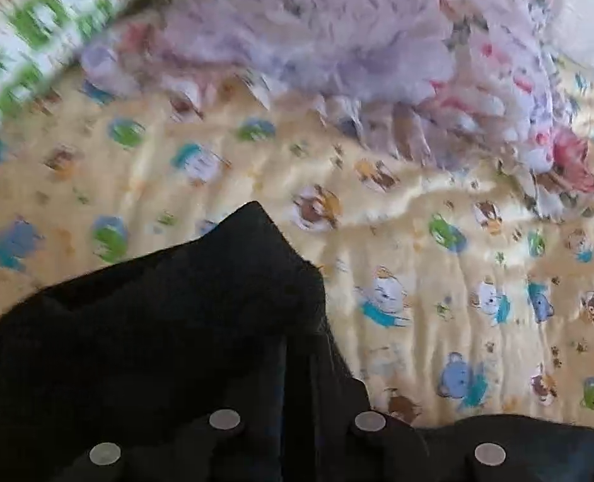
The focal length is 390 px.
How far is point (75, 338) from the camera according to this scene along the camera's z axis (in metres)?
0.144

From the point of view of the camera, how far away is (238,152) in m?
0.241

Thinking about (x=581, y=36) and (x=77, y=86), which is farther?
(x=581, y=36)

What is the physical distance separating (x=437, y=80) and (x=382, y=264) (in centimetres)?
15.9

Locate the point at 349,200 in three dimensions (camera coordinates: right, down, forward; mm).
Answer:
(32, -26, 240)

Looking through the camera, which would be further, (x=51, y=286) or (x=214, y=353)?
(x=51, y=286)

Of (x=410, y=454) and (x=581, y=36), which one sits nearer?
(x=410, y=454)

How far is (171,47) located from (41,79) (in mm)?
102

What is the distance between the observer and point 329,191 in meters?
0.241

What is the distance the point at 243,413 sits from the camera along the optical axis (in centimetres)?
8.1

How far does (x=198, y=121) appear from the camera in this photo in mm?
247

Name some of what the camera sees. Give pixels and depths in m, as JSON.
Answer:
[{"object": "bed", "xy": [525, 262], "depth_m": 0.263}]

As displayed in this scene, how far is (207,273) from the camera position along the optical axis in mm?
155

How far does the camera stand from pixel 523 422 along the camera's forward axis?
173mm

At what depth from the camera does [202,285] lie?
6.02 inches

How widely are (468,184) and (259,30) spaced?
19.4 cm

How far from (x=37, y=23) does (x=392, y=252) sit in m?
0.290

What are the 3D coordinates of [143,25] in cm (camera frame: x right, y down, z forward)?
(-12.4, -17.5, 26.3)
